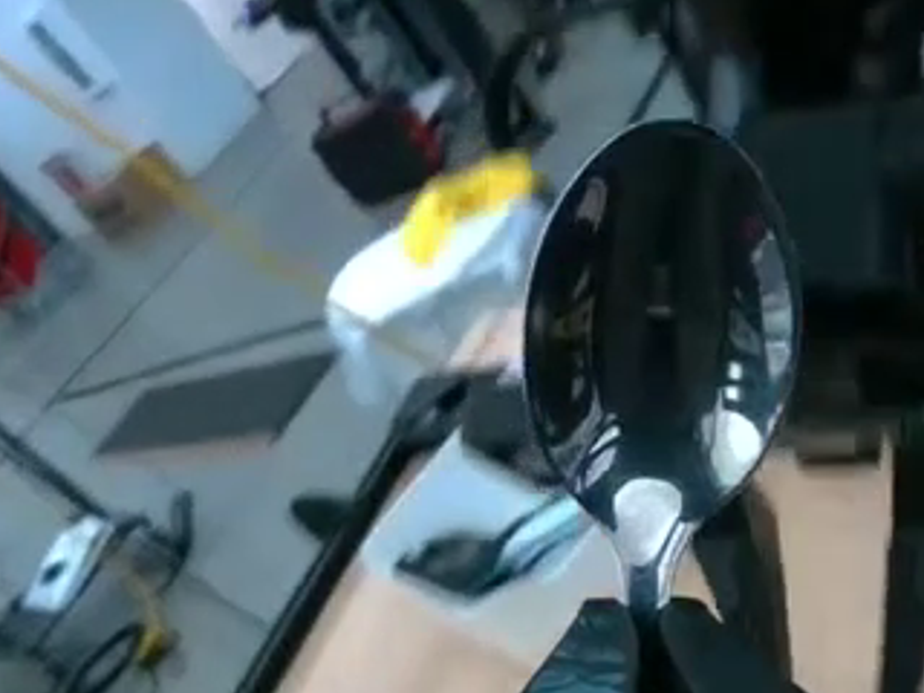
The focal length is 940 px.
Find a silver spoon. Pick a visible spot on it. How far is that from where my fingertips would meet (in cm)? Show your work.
Where the fingertips would meet: pixel (625, 654), depth ≈ 11.0 cm
Silver spoon: pixel (662, 316), depth ≈ 11.4 cm
Ahead = object depth - fingertip depth = 11.4 - 11.0 = 0.4 cm
Right of the fingertips ≈ 0.5 cm
Down from the fingertips ≈ -4.0 cm
Straight-line distance = √(ahead² + right² + down²) = √(0.4² + 0.5² + (-4.0)²) = 4.1 cm
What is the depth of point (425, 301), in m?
1.654
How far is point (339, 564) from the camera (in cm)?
71.9
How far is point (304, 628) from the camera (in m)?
0.693
